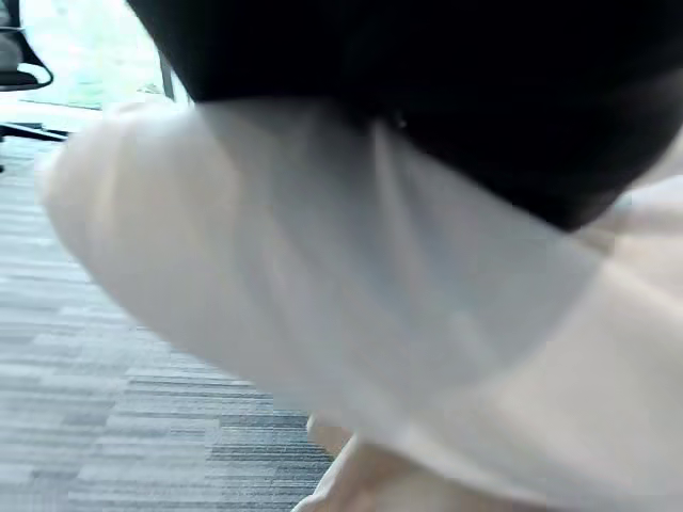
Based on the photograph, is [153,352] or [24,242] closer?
[153,352]

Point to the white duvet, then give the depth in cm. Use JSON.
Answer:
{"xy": [352, 321], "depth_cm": 6.4}

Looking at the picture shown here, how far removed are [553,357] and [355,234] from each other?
4.6cm

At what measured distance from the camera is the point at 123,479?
0.583m

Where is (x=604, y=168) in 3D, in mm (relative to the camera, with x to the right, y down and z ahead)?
(41, -16, 52)

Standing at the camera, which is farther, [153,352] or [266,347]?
[153,352]

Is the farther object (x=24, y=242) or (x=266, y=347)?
(x=24, y=242)

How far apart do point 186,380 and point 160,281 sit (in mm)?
818

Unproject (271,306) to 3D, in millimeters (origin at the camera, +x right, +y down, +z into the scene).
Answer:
(-16, 8, 64)

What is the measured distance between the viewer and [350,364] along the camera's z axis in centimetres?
6.4

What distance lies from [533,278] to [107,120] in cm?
9.9

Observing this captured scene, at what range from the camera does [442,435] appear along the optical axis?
64mm

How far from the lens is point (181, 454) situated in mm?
633

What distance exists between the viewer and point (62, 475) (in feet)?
1.877

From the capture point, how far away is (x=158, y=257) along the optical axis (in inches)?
2.63

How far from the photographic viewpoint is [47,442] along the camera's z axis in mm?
611

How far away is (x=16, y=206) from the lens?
47.81 inches
